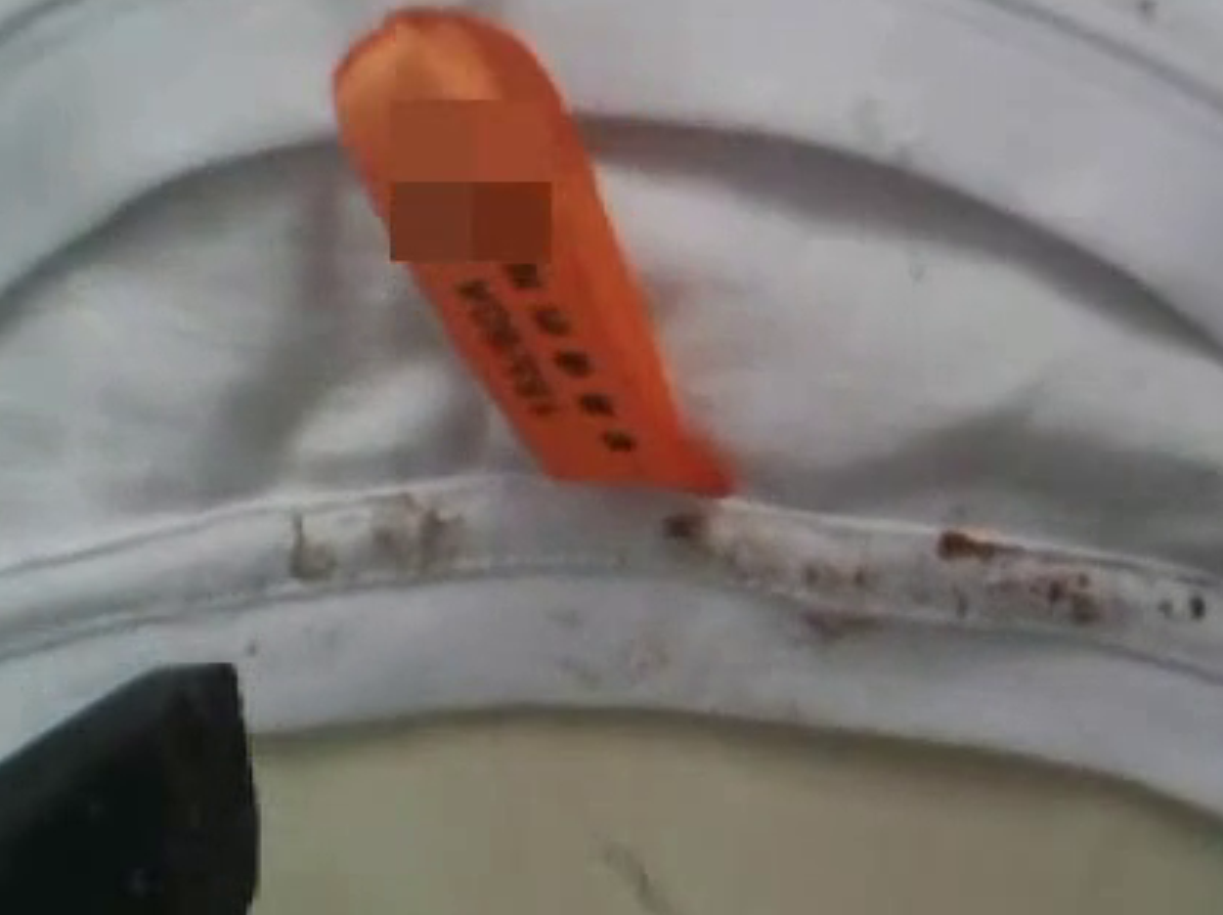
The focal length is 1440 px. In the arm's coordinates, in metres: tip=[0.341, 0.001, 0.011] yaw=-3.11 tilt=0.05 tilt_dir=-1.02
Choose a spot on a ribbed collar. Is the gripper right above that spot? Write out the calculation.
Ribbed collar: at (849, 629)
Going straight down, the gripper lands at: (837, 585)
Error right in the picture ≈ 0.001 m
Error up in the picture ≈ -0.005 m
Picture right, in the arm's axes = (cos(yaw), sin(yaw)) = (cos(-3.11), sin(-3.11)) = (-1.000, -0.032)
Picture up, in the arm's axes = (-sin(yaw), cos(yaw)) = (0.032, -1.000)
Move = error right × picture right + error up × picture up = 0.001 × (-1.000, -0.032) + (-0.005) × (0.032, -1.000) = (-0.001, 0.005) m
Goal = tip + move = (0.341, 0.001) + (-0.001, 0.005) = (0.340, 0.006) m
Distance to move = √((-0.001)² + 0.005²) = 0.005 m
Lined up (within 0.02 m)? 0.005 < 0.02, so yes
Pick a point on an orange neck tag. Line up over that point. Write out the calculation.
Orange neck tag: at (508, 244)
Going straight down, the gripper lands at: (837, 585)
Error right in the picture ≈ -0.029 m
Error up in the picture ≈ 0.039 m
Picture right, in the arm's axes = (cos(yaw), sin(yaw)) = (cos(-3.11), sin(-3.11)) = (-1.000, -0.032)
Picture up, in the arm's axes = (-sin(yaw), cos(yaw)) = (0.032, -1.000)
Move = error right × picture right + error up × picture up = -0.029 × (-1.000, -0.032) + 0.039 × (0.032, -1.000) = (0.030, -0.038) m
Goal = tip + move = (0.341, 0.001) + (0.030, -0.038) = (0.371, -0.037) m
Distance to move = √(0.030² + (-0.038)²) = 0.048 m
Lined up already (within 0.02 m)? 0.048 ≥ 0.02, so no
